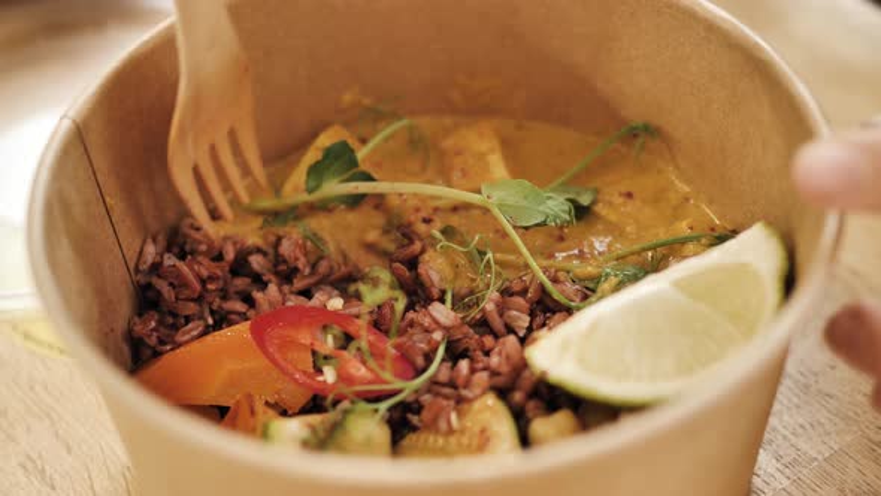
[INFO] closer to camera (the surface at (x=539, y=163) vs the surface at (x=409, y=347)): the surface at (x=409, y=347)
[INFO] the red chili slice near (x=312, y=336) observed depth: 10.0 inches
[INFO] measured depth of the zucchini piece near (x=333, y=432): 8.9 inches
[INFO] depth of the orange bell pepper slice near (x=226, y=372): 10.0 inches
